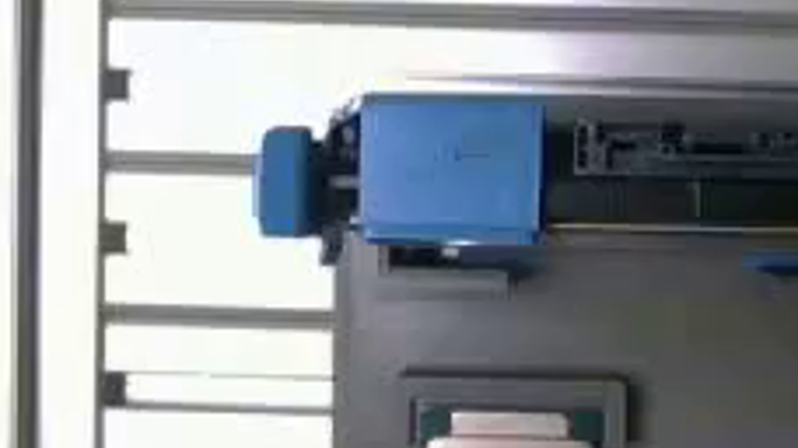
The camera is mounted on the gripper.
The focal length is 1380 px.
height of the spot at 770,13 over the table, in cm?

0.0 cm

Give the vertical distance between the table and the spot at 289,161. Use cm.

16.7 cm

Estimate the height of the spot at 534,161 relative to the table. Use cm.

16.0 cm

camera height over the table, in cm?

35.7 cm

